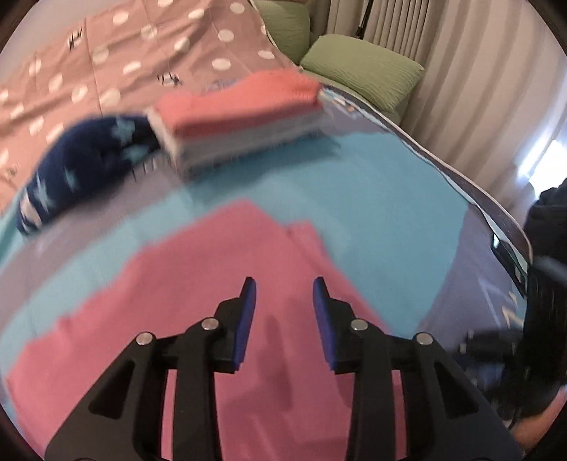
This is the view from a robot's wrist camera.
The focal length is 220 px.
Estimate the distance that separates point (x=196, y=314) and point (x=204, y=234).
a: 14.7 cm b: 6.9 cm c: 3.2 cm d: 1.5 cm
b: 6.9 cm
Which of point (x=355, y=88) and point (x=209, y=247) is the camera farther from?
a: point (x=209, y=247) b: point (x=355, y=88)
b: point (x=355, y=88)
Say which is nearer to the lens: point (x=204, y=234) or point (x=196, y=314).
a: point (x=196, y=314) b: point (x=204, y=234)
a: point (x=196, y=314)
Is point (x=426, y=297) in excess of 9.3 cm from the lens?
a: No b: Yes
b: Yes
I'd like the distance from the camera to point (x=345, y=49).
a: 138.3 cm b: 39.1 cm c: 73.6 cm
c: 73.6 cm
